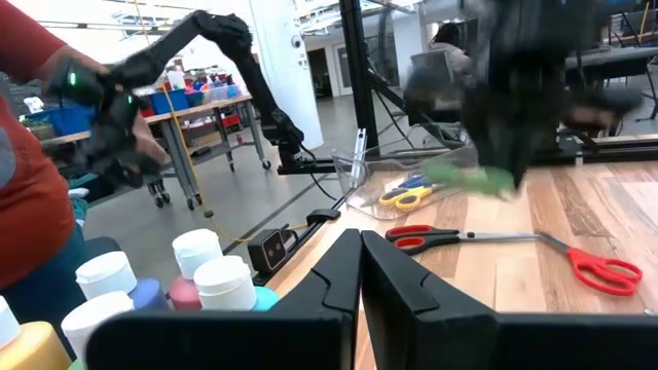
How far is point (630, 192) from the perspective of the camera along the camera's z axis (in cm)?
49.9

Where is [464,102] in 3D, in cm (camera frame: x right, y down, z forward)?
(11.7, -7.3, 28.8)

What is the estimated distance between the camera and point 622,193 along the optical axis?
50.3 centimetres

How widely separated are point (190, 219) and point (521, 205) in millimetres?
2714

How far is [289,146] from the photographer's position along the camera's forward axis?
93.1 centimetres

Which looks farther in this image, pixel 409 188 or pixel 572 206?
pixel 409 188

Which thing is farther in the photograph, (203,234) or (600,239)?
(600,239)

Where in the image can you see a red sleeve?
(21, 43)

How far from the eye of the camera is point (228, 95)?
11.781 ft

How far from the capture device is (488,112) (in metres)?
0.280

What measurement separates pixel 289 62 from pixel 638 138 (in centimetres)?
445.4

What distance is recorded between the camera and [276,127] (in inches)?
34.30

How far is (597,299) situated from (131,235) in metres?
3.028

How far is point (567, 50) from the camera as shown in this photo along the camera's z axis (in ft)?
0.765

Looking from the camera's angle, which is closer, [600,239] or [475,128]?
[475,128]

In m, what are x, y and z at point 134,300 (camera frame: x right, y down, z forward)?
(-0.121, 0.071, 0.207)

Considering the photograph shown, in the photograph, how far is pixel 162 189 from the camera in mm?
3341

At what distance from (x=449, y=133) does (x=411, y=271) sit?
0.715m
